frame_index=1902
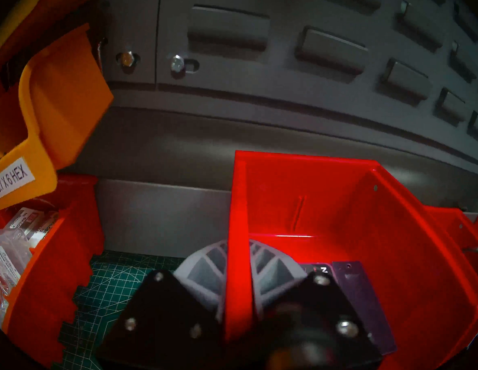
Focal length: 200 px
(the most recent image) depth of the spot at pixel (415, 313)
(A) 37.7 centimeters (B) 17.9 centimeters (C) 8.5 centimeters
C
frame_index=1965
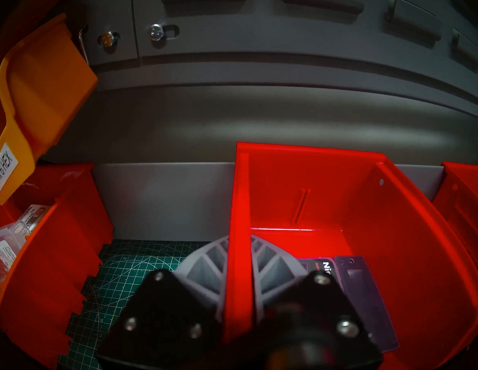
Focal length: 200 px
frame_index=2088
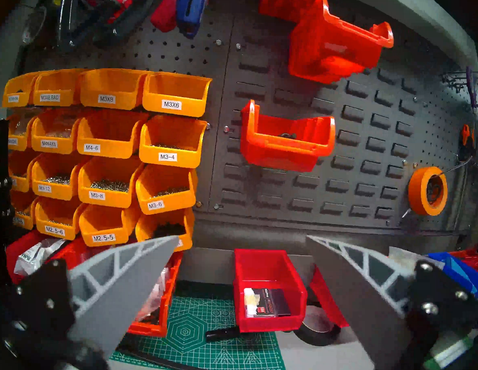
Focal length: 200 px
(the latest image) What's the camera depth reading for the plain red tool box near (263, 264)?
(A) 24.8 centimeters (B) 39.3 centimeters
B
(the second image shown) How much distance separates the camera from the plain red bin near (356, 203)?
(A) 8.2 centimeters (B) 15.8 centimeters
B
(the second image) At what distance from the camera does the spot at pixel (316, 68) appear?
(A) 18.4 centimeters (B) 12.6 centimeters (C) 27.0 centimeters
B
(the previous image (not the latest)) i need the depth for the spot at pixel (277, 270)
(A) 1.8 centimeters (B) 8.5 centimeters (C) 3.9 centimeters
B
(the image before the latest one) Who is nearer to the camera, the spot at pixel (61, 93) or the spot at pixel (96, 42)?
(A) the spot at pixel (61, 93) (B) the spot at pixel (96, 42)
A
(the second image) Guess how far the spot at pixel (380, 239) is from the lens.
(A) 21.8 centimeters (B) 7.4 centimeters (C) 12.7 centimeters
C
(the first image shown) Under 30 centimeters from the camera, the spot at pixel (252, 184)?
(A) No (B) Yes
B
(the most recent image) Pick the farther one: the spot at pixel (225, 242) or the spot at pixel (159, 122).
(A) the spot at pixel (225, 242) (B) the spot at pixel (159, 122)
A
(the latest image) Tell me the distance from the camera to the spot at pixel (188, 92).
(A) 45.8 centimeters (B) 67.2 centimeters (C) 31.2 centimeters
C
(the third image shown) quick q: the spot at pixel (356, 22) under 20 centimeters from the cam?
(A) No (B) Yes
A
